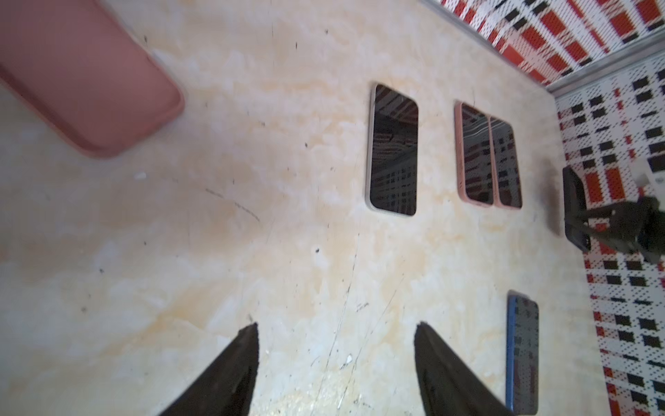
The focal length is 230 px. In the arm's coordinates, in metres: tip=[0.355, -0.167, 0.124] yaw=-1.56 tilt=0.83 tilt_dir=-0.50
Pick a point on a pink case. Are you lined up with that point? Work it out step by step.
Pink case: at (74, 67)
Spot straight below the gripper: (267, 303)
Error right in the picture ≈ -0.137 m
Error up in the picture ≈ 0.147 m
Picture right, in the arm's axes = (cos(yaw), sin(yaw)) = (cos(-1.56), sin(-1.56)) = (0.011, -1.000)
Picture up, in the arm's axes = (-sin(yaw), cos(yaw)) = (1.000, 0.011)
Move = error right × picture right + error up × picture up = -0.137 × (0.011, -1.000) + 0.147 × (1.000, 0.011) = (0.145, 0.139) m
Goal = tip + move = (0.355, -0.167) + (0.145, 0.139) = (0.500, -0.028) m
Distance to move = √(0.145² + 0.139²) = 0.201 m
Lined up (within 0.02 m)? 0.201 ≥ 0.02, so no
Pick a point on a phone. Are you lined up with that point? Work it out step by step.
Phone: at (391, 185)
Spot straight below the gripper: (267, 303)
Error right in the picture ≈ 0.130 m
Error up in the picture ≈ 0.111 m
Picture right, in the arm's axes = (cos(yaw), sin(yaw)) = (cos(-1.56), sin(-1.56)) = (0.011, -1.000)
Picture up, in the arm's axes = (-sin(yaw), cos(yaw)) = (1.000, 0.011)
Move = error right × picture right + error up × picture up = 0.130 × (0.011, -1.000) + 0.111 × (1.000, 0.011) = (0.112, -0.129) m
Goal = tip + move = (0.355, -0.167) + (0.112, -0.129) = (0.467, -0.296) m
Distance to move = √(0.112² + (-0.129)²) = 0.171 m
Lined up (within 0.02 m)? 0.171 ≥ 0.02, so no
